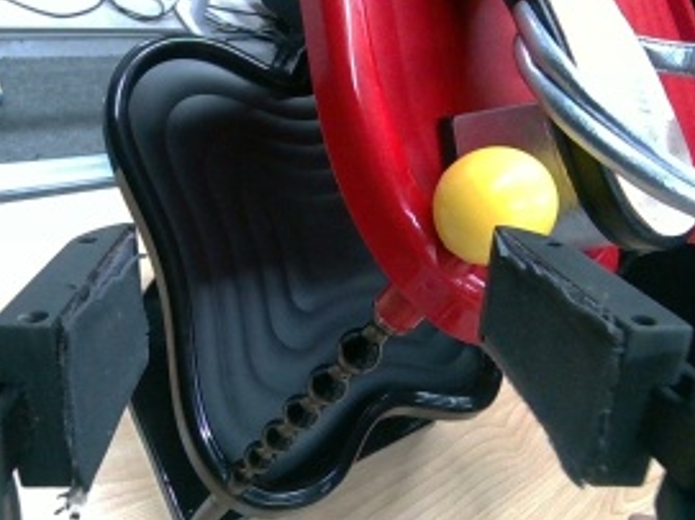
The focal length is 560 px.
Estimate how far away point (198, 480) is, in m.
0.403
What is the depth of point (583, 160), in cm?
14.1
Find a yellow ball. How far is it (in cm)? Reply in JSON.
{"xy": [496, 190], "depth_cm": 13.8}
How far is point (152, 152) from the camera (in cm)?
33.2
